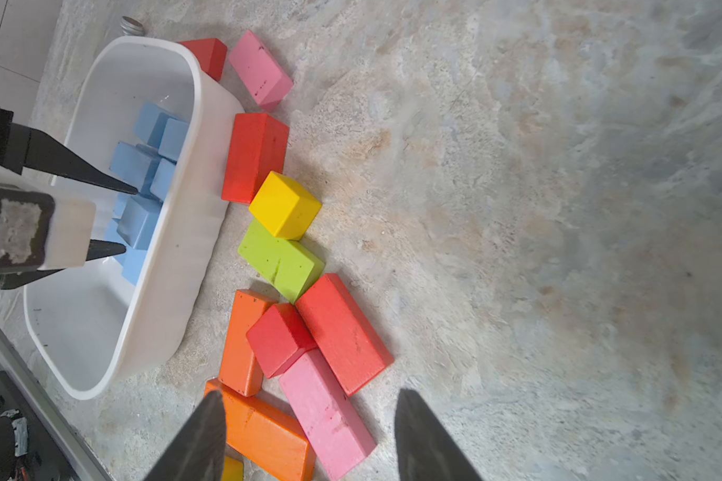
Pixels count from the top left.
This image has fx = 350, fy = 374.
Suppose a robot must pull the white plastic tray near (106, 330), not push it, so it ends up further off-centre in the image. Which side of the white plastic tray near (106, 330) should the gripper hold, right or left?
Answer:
Left.
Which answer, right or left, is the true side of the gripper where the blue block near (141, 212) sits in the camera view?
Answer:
Left.
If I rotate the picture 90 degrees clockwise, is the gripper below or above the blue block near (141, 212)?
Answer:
Below.
